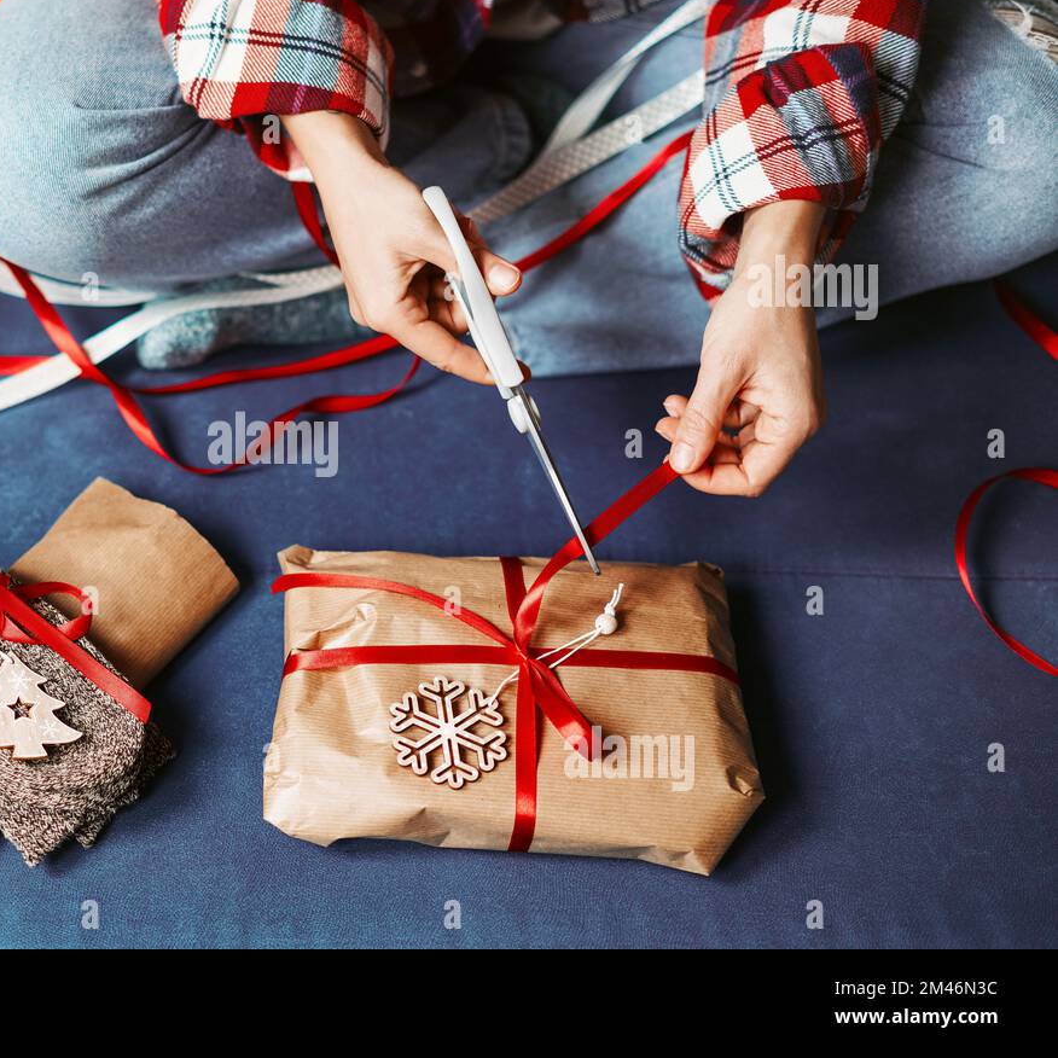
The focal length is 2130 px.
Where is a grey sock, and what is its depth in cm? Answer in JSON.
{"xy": [248, 330], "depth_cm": 136.6}
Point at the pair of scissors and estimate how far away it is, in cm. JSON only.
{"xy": [499, 352], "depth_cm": 107.4}
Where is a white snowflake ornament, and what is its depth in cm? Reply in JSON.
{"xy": [449, 732], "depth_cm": 111.4}
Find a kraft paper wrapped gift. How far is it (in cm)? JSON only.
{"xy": [577, 797], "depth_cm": 111.1}
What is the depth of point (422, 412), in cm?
134.9
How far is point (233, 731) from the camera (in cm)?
119.8
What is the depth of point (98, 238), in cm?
128.4
